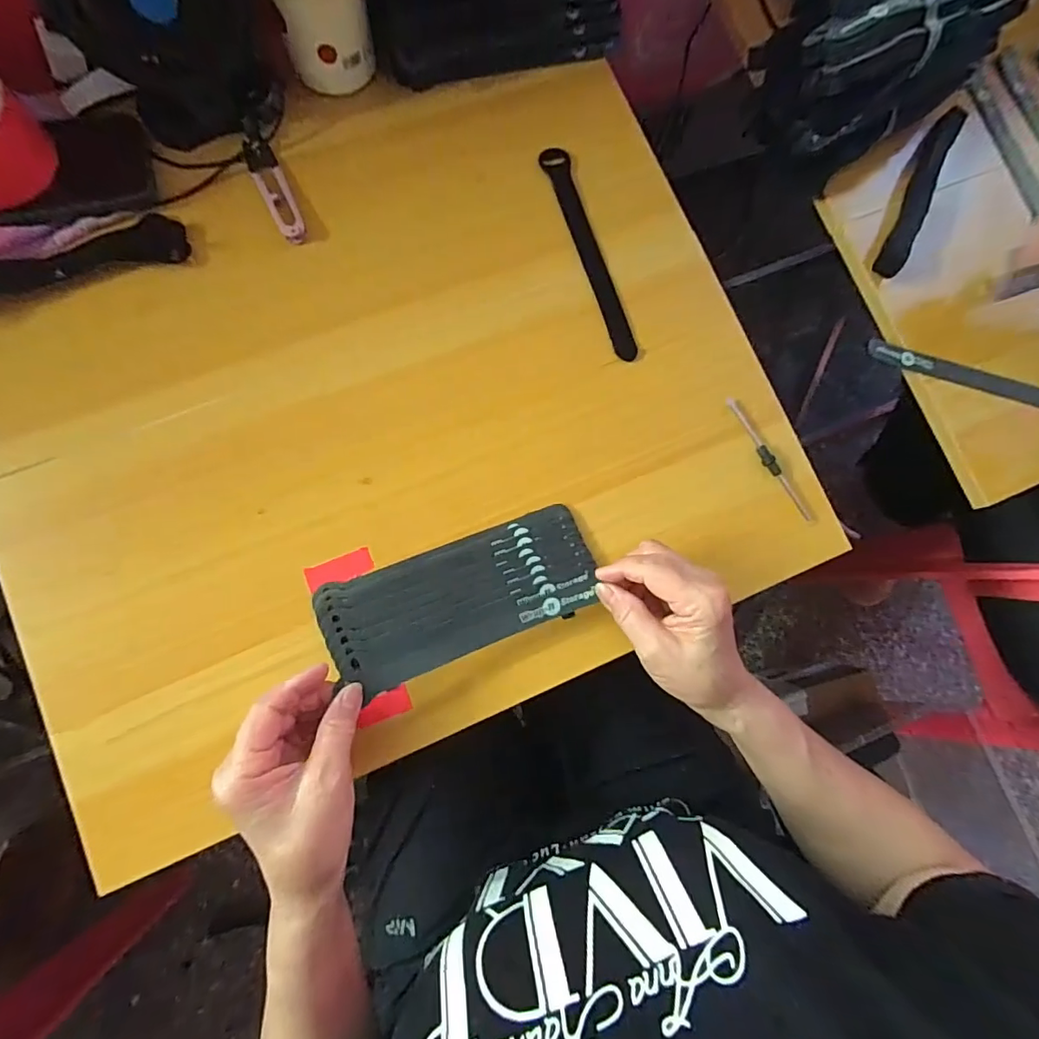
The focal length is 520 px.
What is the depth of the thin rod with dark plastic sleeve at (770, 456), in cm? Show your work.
Edges: (728, 399), (809, 521)
True span ≈ 11.7 cm
Apparent span = √((809 − 728)² + (521 − 399)²) = 146 px
Depth = focal length × true span / apparent span = 520 × 11.7 / 146 = 41.7 cm
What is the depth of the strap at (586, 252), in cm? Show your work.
Edges: (549, 148), (634, 360)
True span ≈ 18.9 cm
Apparent span = √((634 − 549)² + (360 − 148)²) = 228 px
Depth = focal length × true span / apparent span = 520 × 18.9 / 228 = 43.1 cm
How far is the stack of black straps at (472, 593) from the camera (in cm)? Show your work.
Edges: (328, 651), (593, 558)
True span ≈ 20.6 cm
Apparent span = √((593 − 328)² + (651 − 558)²) = 281 px
Depth = focal length × true span / apparent span = 520 × 20.6 / 281 = 38.1 cm
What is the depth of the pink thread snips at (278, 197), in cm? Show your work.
Edges: (249, 139), (301, 243)
True span ≈ 9.3 cm
Apparent span = √((301 − 249)² + (243 − 139)²) = 116 px
Depth = focal length × true span / apparent span = 520 × 9.3 / 116 = 41.7 cm
